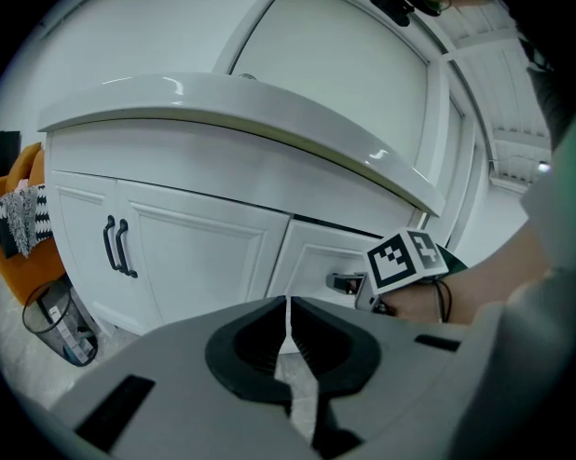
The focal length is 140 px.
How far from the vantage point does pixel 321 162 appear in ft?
0.619

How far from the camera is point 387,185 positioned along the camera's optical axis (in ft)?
0.687

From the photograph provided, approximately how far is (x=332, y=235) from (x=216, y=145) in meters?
0.223

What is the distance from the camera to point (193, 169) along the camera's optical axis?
0.515 ft

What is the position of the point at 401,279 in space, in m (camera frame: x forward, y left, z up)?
(0.139, -0.137, -0.061)

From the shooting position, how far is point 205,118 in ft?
0.407

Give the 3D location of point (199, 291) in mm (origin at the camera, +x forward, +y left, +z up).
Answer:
(235, 171, -122)

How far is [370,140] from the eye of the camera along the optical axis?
151 millimetres

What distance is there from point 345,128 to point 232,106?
5.09 inches

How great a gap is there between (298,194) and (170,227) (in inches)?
8.01

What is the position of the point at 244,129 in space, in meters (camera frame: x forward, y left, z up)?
(0.148, 0.053, 0.124)

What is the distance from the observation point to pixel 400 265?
146mm

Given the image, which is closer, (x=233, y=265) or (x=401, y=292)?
(x=401, y=292)

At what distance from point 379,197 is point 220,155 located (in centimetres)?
27.3

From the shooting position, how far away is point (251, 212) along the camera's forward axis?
0.648 feet

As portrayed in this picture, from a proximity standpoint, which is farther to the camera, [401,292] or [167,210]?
[167,210]

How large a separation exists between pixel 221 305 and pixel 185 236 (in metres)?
0.168

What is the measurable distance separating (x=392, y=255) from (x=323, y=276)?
14.9cm

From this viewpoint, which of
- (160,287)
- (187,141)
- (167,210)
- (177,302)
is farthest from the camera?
(177,302)

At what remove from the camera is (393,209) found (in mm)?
254

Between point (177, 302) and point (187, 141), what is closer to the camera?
point (187, 141)

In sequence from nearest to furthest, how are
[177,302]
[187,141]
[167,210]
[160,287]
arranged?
[187,141] < [167,210] < [160,287] < [177,302]

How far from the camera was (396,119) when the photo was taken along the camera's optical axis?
17.4 centimetres
